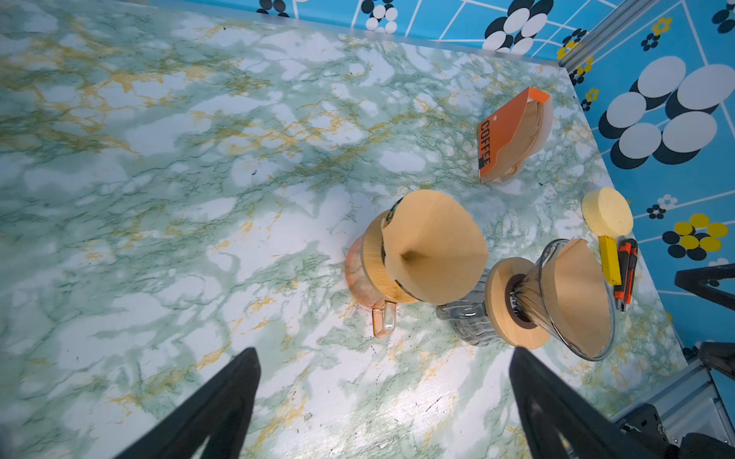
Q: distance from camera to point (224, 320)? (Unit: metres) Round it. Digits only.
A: 0.30
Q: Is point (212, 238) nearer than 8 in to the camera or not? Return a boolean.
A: false
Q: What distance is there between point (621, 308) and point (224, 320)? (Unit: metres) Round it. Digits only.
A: 0.69
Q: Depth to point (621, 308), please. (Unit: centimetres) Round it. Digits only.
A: 51
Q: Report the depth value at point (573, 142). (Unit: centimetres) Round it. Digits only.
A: 62
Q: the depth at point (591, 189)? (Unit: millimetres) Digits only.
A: 590
